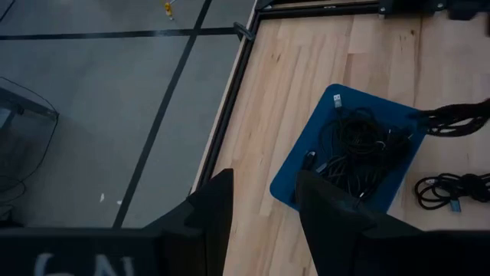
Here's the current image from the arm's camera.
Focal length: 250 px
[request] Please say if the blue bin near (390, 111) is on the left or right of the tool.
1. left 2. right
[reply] 2.
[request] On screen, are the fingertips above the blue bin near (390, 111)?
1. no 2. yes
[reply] 1.
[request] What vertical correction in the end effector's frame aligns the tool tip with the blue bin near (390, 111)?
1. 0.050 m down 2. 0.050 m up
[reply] 1.
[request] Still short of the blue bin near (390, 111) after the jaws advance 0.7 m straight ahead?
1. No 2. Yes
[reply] 1.
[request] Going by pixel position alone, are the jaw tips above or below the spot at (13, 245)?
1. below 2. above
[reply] 2.
